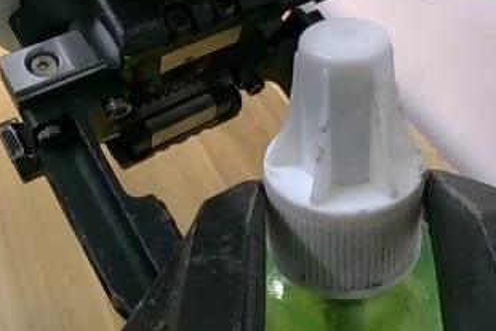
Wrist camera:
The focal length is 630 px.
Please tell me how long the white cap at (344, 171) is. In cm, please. 4.1
